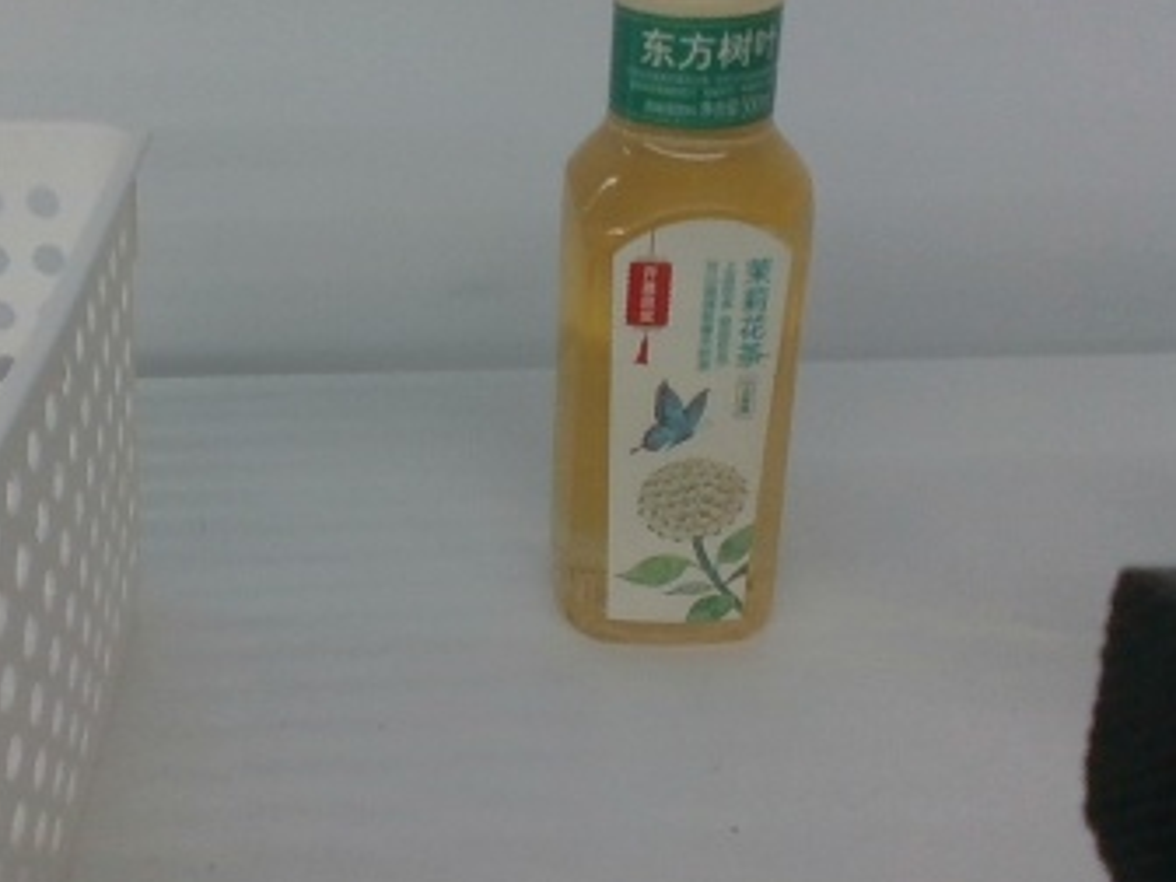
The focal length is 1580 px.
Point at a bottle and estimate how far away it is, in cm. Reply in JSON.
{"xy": [691, 176], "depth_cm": 37.0}
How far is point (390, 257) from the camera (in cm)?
61.6
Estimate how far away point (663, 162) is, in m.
0.372
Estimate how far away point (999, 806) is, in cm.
37.5
